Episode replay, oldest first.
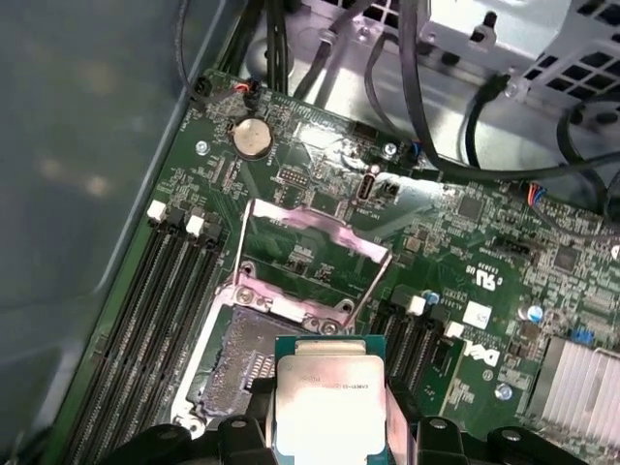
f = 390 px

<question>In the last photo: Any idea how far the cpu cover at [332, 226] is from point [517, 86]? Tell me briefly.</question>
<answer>Straight-line distance, the cpu cover at [332, 226] to point [517, 86]: 13.9 centimeters.</answer>
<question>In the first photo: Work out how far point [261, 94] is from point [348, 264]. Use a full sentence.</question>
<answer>The vector from point [261, 94] to point [348, 264] has a length of 10.4 centimeters.</answer>
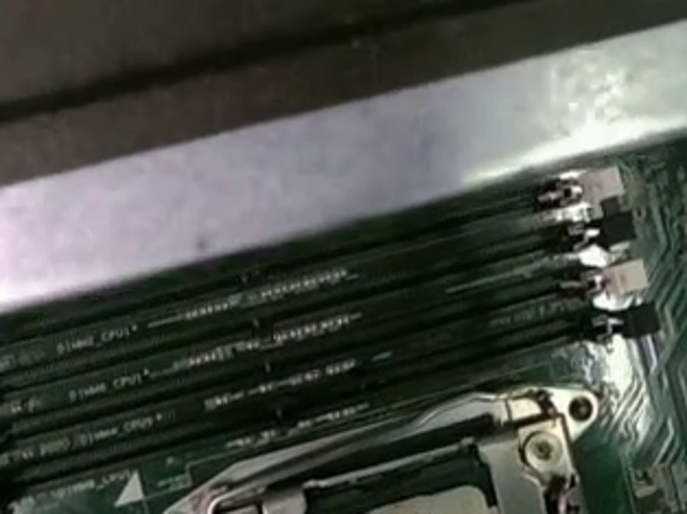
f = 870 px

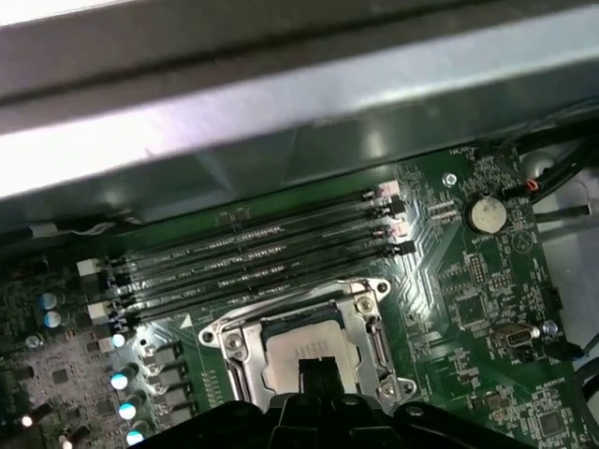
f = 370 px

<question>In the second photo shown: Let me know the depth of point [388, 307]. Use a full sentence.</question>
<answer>As far as I can tell, point [388, 307] is 19.7 centimeters from the camera.</answer>
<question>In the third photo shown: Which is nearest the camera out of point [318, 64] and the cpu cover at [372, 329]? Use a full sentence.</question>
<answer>Weighing point [318, 64] against the cpu cover at [372, 329] for camera distance, the nearer is point [318, 64].</answer>
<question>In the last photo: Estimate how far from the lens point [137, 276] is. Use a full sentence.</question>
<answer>The picture puts point [137, 276] at a depth of 18.5 centimeters.</answer>
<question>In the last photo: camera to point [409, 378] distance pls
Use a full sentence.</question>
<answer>Relative to the camera, point [409, 378] sits at a depth of 19.8 centimeters.</answer>
